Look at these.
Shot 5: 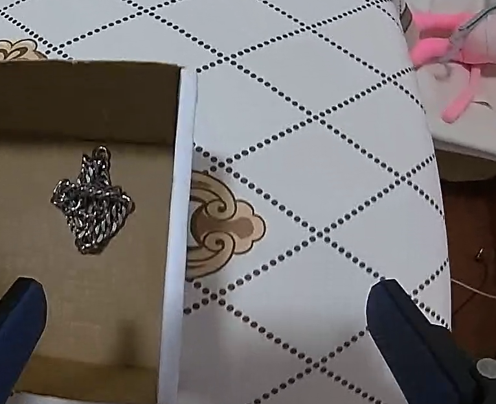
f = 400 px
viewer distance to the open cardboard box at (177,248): 12 cm
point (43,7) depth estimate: 22 cm
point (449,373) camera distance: 7 cm
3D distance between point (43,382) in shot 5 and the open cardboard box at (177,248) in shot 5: 7 cm
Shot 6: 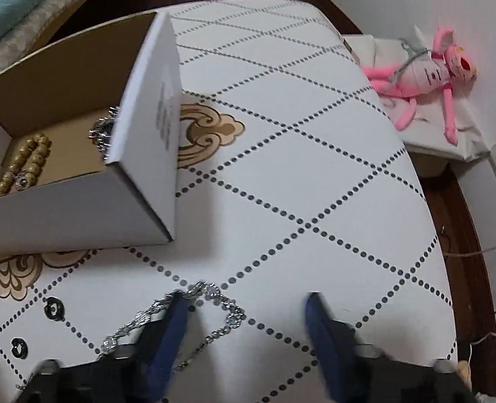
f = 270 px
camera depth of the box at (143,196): 9 cm
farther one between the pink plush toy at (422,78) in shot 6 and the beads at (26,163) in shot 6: the pink plush toy
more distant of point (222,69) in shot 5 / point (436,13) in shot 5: point (436,13) in shot 5
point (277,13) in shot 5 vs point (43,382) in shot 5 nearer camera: point (43,382) in shot 5
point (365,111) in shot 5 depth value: 23 cm
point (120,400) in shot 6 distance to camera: 5 cm
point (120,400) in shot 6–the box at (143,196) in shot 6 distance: 7 cm
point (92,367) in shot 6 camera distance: 6 cm
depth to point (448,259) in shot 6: 56 cm
